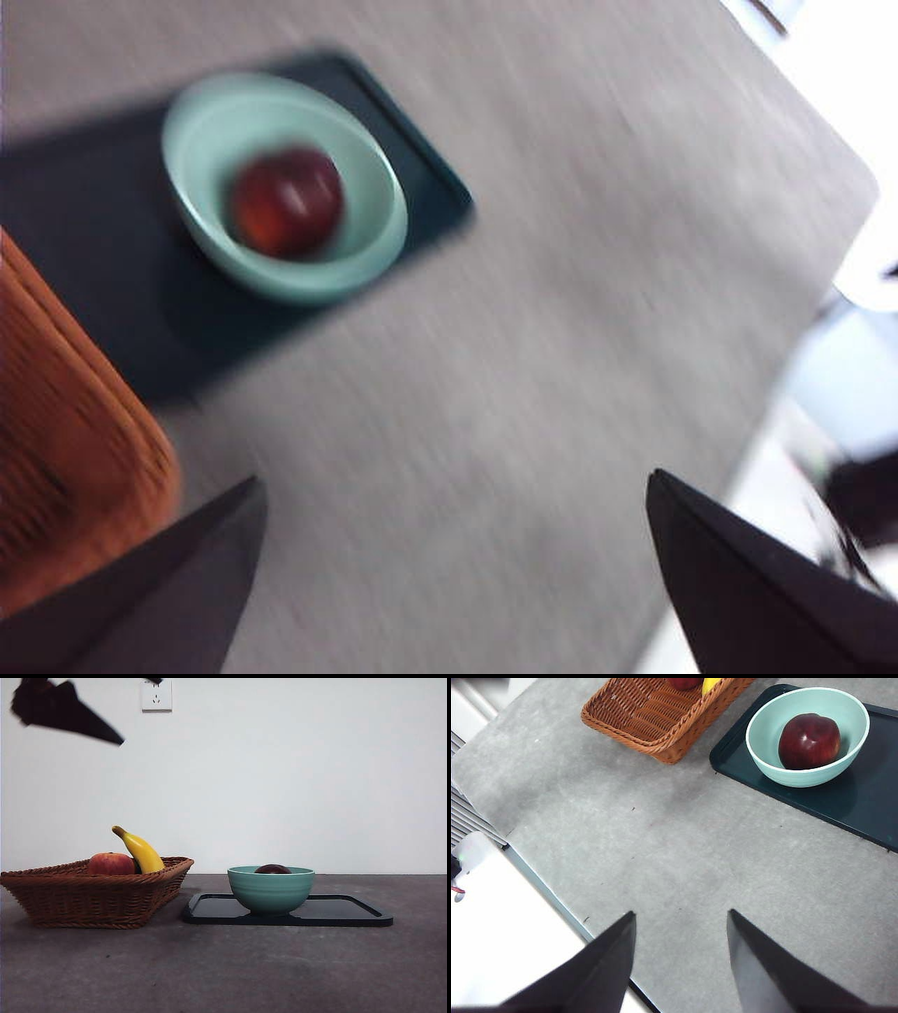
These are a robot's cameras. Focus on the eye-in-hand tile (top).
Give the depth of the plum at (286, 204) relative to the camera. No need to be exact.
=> 342 millimeters.
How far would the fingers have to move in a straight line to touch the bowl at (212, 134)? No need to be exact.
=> 301 millimeters.
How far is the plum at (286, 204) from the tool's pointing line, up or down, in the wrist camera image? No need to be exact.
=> Up: 18 millimeters.
